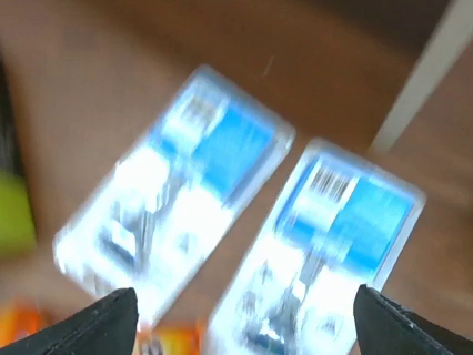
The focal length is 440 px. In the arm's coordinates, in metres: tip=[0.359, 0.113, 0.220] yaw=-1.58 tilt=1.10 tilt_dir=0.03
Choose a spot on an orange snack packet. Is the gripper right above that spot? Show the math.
Orange snack packet: pixel (167, 353)
Going straight down, the gripper lands at: (264, 320)
Offset right in the image ~ -0.068 m
Offset up in the image ~ -0.024 m
Image right, in the arm's axes = (cos(yaw), sin(yaw)) = (cos(-1.58), sin(-1.58)) = (-0.009, -1.000)
Image up, in the arm's axes = (-sin(yaw), cos(yaw)) = (1.000, -0.009)
Move = offset right * image right + offset up * image up = -0.068 * (-0.009, -1.000) + (-0.024) * (1.000, -0.009) = (-0.023, 0.068) m
Goal = tip + move = (0.359, 0.113) + (-0.023, 0.068) = (0.336, 0.181) m
Distance to move = sqrt((-0.023)**2 + 0.068**2) = 0.072 m
Lined up (within 0.02 m)? 0.072 >= 0.02, so no
